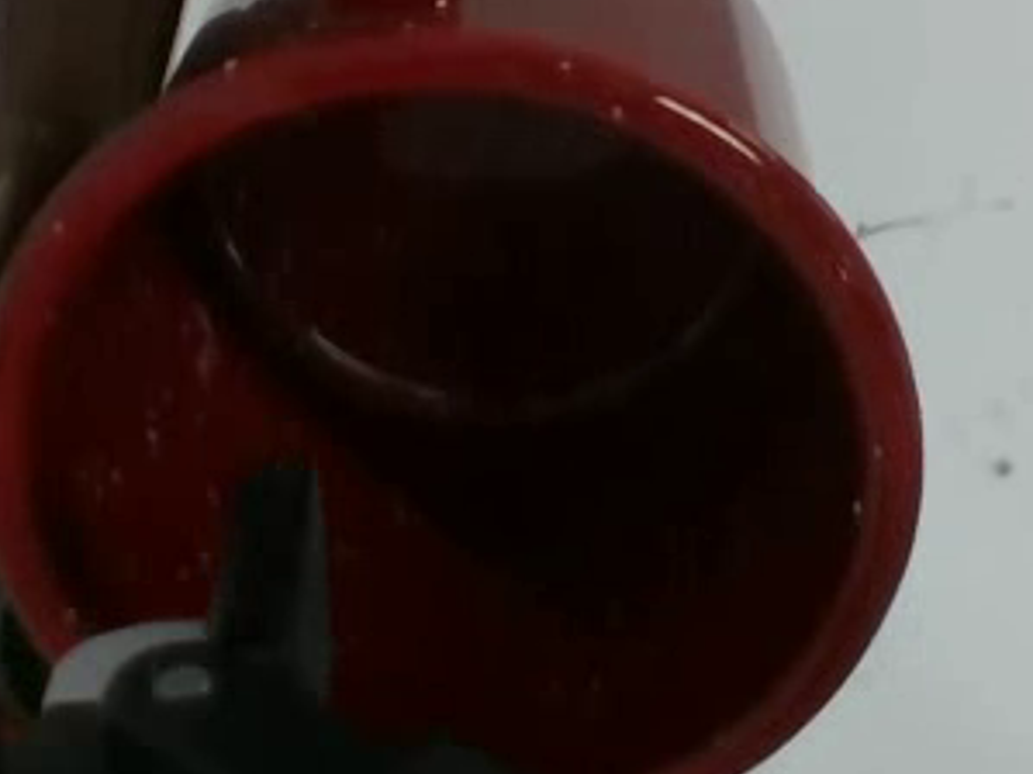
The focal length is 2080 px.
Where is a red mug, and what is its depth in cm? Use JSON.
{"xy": [454, 233], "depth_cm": 28.0}
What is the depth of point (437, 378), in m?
0.289
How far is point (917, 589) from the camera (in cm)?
51.4
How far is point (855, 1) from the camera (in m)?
0.598
